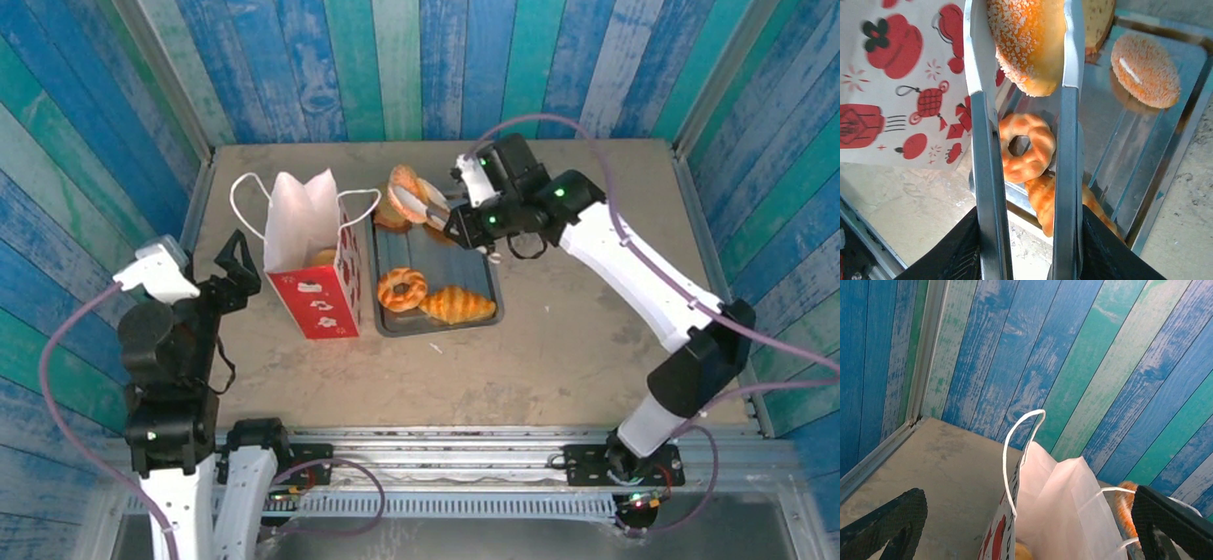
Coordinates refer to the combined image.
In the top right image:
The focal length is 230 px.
Estimate the camera's range to the sugar-crusted roll at (1029, 41). Measure in cm. Round it. Answer: 12 centimetres
The oval sugared roll at (1145, 70): how long? Measure in cm. Round it. Answer: 11 centimetres
Which is at less depth: the brown slice at (1099, 23) or the oval sugared roll at (1145, 70)? Answer: the oval sugared roll
What's the depth of the grey metal tray at (1114, 151) in this frame? Measure in cm. Round it. Answer: 32 centimetres
